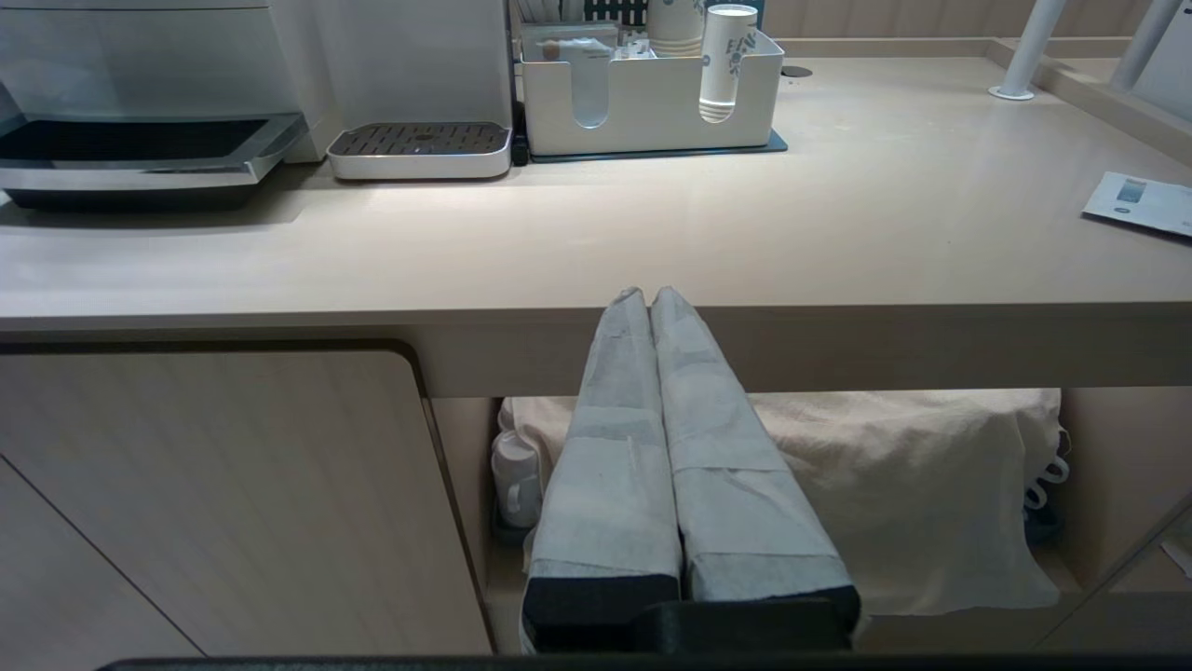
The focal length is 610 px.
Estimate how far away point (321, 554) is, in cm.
69.9
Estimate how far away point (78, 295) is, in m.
0.495
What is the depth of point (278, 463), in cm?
58.6
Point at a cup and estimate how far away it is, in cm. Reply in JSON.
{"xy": [664, 31], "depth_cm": 67.9}
